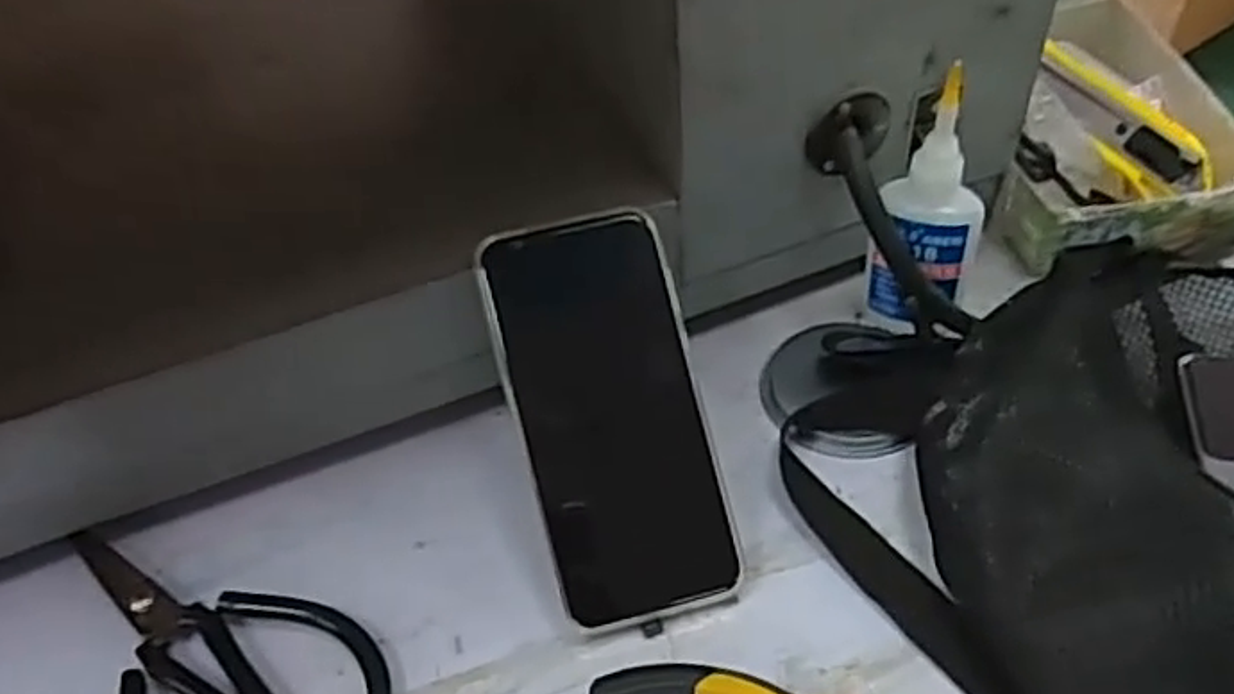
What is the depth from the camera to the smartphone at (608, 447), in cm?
41.9
